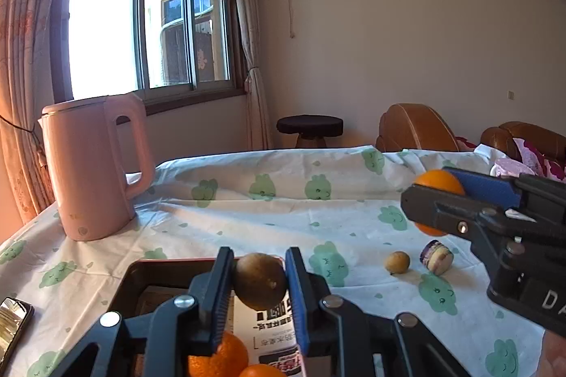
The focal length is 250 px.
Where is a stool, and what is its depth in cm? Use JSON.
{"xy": [309, 127], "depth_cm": 197.0}
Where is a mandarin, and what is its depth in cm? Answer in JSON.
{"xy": [222, 365], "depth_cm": 13.1}
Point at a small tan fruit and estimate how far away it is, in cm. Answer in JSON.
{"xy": [397, 262], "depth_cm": 22.5}
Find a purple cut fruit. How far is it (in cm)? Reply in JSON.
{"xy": [436, 257], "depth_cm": 21.0}
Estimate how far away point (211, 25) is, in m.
1.842
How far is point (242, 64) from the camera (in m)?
2.146
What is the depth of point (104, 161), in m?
0.315
